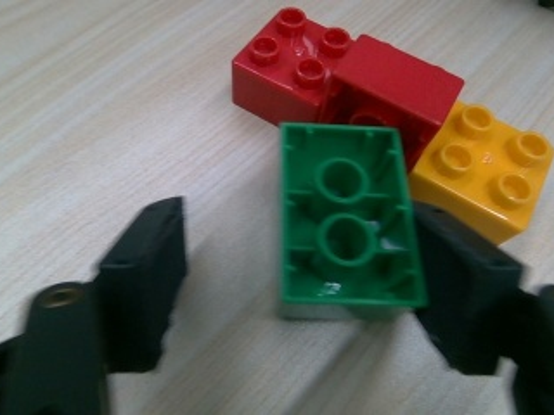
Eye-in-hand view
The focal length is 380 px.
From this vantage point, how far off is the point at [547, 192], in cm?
12.8 cm

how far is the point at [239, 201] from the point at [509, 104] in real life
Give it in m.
0.108 m

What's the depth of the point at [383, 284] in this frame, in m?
0.080 m

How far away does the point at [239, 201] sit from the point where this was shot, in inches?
4.6 in

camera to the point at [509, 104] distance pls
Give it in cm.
14.4 cm

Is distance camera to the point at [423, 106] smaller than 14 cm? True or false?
true

